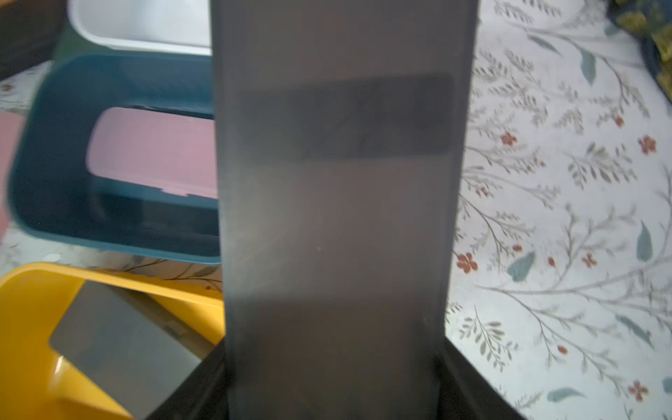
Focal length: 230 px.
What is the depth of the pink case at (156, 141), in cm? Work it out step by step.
Real size ~ 7.6 cm
Endpoints: (150, 186), (161, 112)
Size in pixels = sqrt((161 - 150)**2 + (186 - 112)**2) = 75 px
Depth = focal length * real size / size in pixels = 230 * 7.6 / 75 = 23.3 cm
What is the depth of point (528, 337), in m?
0.213
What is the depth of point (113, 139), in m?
0.253
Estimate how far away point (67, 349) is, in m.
0.210
